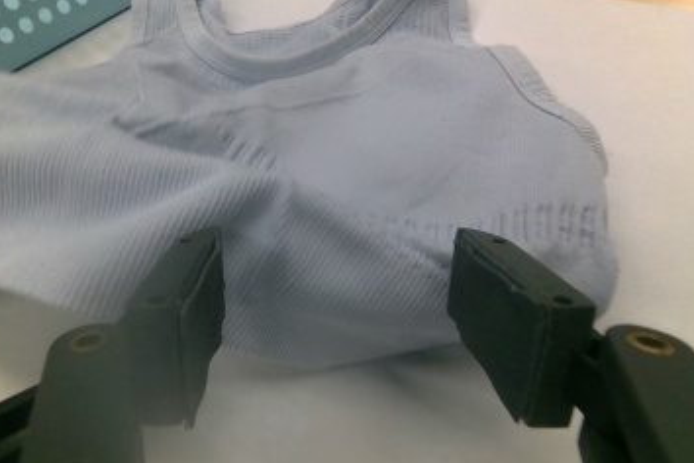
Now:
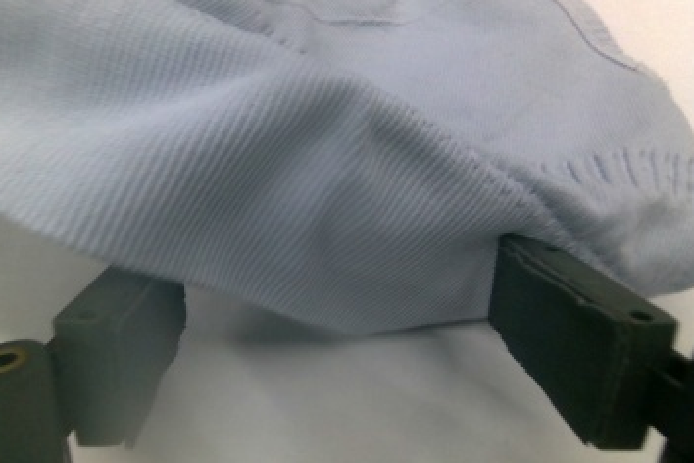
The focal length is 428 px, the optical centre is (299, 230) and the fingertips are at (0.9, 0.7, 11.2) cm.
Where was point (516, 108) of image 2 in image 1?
[444, 171]
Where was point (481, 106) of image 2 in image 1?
[411, 174]
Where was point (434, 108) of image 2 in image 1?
[367, 182]
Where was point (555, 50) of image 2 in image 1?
[488, 107]
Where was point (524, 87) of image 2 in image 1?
[454, 149]
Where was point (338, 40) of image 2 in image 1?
[300, 122]
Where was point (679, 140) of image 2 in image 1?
[578, 189]
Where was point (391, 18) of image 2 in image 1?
[349, 91]
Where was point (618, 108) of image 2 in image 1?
[536, 161]
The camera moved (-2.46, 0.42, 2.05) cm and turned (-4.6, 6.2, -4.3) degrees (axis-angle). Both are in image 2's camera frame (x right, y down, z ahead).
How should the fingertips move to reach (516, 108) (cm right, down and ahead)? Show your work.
Match in image 1: (444, 171)
Lens distortion: small
Corrected for the turn = (444, 171) rotated by (4.6, -6.2, 4.3) degrees = (401, 147)
Parallax in x = 401 - 516 = -115 px
Pixels from centre = 401 - 299 = 102 px
Depth = (focal length * move right - pixels from centre * move ahead) / parallax = (428 * (-2.46) - 102 * 2.05) / (-115) = (-1052.88 - 209.1) / (-115) = -1261.98 / (-115) = 11.0 cm
Right of the camera = (x - centre x) * depth / focal length = (516 - 299) * 11.0 / 428 = 5.6 cm
Down from the camera = (y - centre y) * depth / focal length = (108 - 230) * 11.0 / 428 = -3.1 cm
Offset = (right, down, depth) - fingertips = (5.6, -3.1, 11.0) - (0.9, 0.7, 11.2) = (4.7, -3.8, -0.2) cm
If I closed now, would that point be between the fingertips? no
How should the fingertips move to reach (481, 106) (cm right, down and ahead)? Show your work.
Match in image 1: (411, 174)
Lens distortion: small
Corrected for the turn = (411, 174) rotated by (4.6, -6.2, 4.3) degrees = (369, 147)
Parallax in x = 369 - 481 = -112 px
Pixels from centre = 369 - 299 = 70 px
Depth = (focal length * move right - pixels from centre * move ahead) / parallax = (428 * (-2.46) - 70 * 2.05) / (-112) = (-1052.88 - 143.5) / (-112) = -1196.38 / (-112) = 10.7 cm
Right of the camera = (x - centre x) * depth / focal length = (481 - 299) * 10.7 / 428 = 4.5 cm
Down from the camera = (y - centre y) * depth / focal length = (106 - 230) * 10.7 / 428 = -3.1 cm
Offset = (right, down, depth) - fingertips = (4.5, -3.1, 10.7) - (0.9, 0.7, 11.2) = (3.6, -3.8, -0.5) cm
If I closed now, would that point be between the fingertips? no
